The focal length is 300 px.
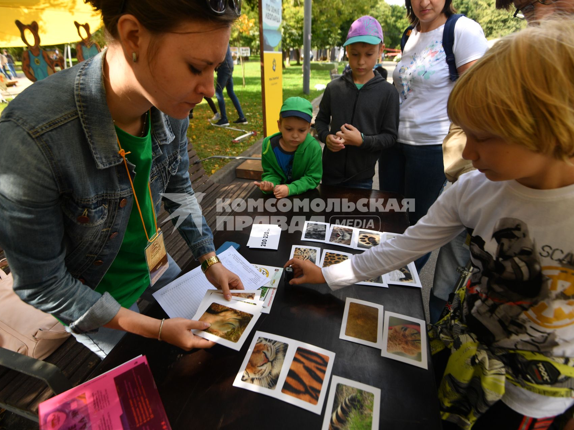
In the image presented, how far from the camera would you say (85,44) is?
169 inches

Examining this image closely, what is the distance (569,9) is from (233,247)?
1.67m

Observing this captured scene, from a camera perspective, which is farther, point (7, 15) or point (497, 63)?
point (7, 15)

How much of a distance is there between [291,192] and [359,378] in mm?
1293

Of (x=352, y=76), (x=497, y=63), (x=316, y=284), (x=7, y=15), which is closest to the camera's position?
(x=497, y=63)

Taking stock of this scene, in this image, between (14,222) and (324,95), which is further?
(324,95)

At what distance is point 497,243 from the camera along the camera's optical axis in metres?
0.96

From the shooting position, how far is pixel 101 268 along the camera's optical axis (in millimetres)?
1205

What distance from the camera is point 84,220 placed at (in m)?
1.01

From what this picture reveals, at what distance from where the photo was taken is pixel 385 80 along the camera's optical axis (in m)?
2.27

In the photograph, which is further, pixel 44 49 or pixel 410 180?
pixel 44 49

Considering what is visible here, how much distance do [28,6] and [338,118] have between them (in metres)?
4.51

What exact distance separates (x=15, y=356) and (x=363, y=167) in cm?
219

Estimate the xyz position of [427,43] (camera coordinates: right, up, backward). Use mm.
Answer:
(934, 1146, -2035)

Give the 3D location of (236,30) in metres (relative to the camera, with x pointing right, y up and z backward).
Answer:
(-0.22, 0.81, -1.34)

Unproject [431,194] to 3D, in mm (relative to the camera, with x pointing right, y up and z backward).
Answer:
(1085, 153, -2291)

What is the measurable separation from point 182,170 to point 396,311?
1.17 metres

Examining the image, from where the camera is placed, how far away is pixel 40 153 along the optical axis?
823 mm

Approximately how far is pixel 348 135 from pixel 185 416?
1.84m

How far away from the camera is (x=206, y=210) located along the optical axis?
284 cm

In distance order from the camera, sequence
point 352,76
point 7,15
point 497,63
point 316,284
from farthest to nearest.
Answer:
point 7,15 → point 352,76 → point 316,284 → point 497,63

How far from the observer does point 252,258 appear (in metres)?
1.52

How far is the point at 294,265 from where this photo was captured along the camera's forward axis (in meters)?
1.32
